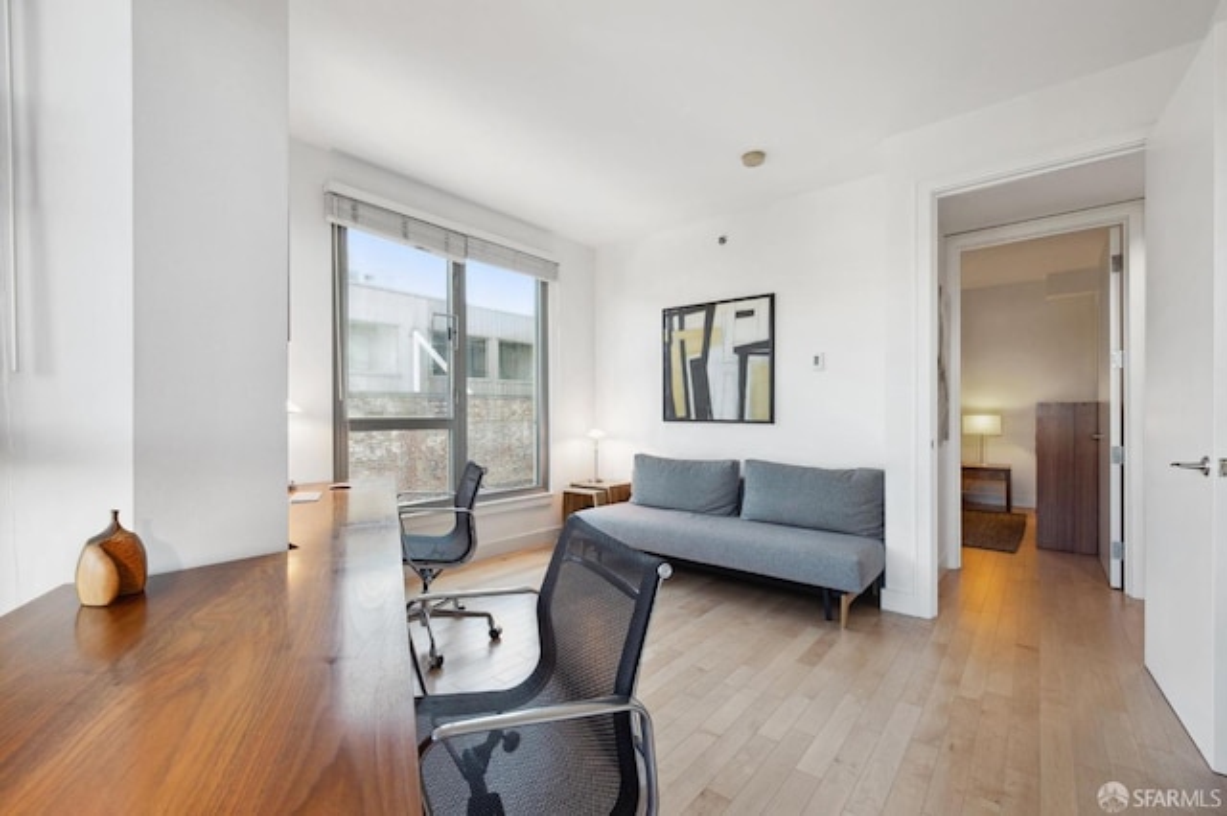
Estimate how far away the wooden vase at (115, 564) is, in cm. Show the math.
Endpoints: (111, 510), (111, 604)
True size ~ 19.1 cm
Apparent size = 604 - 510 = 94 px
Focal length ~ 530 px
Depth = focal length * true size / apparent size = 530 * 19.1 / 94 = 107.7 cm
